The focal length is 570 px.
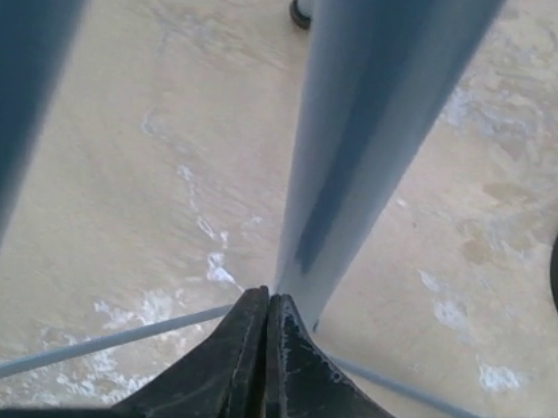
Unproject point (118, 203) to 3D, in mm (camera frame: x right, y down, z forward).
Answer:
(-79, -3, 287)

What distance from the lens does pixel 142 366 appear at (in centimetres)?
25.9

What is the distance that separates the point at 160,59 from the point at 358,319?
17.7cm

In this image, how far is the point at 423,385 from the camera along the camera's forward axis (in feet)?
0.860

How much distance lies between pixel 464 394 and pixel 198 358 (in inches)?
7.95

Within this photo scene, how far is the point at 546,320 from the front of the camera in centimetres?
27.6

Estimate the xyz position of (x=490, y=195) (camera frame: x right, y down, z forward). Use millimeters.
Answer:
(112, -7, 299)

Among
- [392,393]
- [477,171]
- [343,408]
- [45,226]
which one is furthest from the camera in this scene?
[477,171]

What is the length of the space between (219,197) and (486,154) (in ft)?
0.479

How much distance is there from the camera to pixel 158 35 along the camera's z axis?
32.5cm

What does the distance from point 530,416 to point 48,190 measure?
255 mm

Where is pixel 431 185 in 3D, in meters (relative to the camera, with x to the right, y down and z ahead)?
(0.080, -0.013, 0.300)

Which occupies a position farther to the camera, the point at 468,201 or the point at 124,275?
the point at 468,201

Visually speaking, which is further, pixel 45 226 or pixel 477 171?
pixel 477 171

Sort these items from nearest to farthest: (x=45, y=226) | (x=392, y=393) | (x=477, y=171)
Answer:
(x=392, y=393) → (x=45, y=226) → (x=477, y=171)

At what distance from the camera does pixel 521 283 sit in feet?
0.926

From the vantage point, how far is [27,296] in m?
0.269

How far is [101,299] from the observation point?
0.886 feet

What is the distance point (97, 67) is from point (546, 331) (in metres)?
0.271

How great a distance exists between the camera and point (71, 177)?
291mm

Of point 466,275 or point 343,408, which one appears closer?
point 343,408

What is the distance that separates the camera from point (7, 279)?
0.889ft
